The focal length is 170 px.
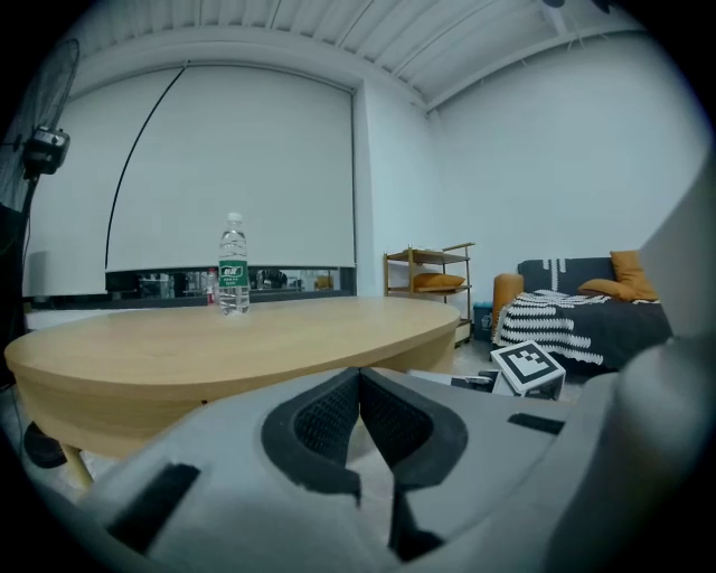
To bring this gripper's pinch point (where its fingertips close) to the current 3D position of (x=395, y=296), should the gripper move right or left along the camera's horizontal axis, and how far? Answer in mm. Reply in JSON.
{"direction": "right", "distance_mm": 250}

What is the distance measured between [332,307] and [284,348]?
27.1cm

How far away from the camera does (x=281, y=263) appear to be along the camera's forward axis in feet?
3.386

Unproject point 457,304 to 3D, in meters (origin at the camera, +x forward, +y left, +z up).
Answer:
(1.593, -1.004, -0.196)

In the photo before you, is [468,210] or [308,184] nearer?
[308,184]

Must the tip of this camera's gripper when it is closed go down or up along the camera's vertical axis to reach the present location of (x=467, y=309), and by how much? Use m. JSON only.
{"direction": "down", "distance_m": 0.179}

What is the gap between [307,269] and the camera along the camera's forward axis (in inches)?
44.99

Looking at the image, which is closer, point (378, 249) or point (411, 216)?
point (378, 249)

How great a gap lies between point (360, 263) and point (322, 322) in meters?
1.026

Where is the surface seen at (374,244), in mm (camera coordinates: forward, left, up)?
(1138, -102, 285)

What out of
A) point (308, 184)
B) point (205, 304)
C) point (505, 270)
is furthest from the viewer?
point (505, 270)

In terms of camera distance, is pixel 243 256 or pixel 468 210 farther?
pixel 468 210

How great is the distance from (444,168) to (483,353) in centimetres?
195.9

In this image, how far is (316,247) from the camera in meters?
1.152

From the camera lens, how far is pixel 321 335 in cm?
21.4

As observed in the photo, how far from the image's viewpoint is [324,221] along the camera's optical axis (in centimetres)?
117.6

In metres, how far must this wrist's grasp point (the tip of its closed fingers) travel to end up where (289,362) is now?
0.078

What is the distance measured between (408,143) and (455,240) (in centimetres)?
110.5

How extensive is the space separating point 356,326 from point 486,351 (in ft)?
4.168

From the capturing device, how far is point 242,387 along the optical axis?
4.02 inches

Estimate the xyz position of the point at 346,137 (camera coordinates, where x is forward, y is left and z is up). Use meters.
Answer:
(1.238, 0.118, 1.352)

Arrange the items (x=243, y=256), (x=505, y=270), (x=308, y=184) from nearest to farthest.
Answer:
(x=243, y=256) < (x=308, y=184) < (x=505, y=270)

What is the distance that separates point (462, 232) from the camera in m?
1.564

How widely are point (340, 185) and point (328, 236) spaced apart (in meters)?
0.455

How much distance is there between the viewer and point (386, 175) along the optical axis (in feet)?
3.918

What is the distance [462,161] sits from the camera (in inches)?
56.43

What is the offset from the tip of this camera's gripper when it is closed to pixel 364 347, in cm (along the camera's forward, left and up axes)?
(6.2, 0.3, -1.2)
